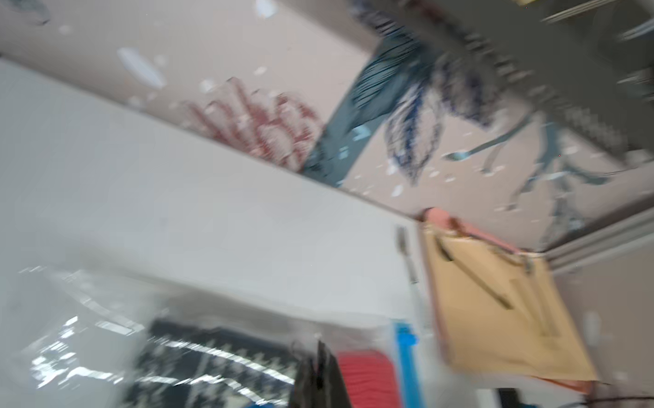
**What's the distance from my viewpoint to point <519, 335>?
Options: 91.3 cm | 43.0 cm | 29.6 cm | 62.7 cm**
62.7 cm

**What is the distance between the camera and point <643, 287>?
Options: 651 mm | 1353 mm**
651 mm

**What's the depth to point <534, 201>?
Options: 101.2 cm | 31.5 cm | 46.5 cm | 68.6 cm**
68.6 cm

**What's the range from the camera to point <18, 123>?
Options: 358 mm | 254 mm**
358 mm

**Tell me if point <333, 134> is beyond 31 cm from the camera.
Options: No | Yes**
Yes

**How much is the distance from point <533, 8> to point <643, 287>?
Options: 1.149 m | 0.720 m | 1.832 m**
0.720 m

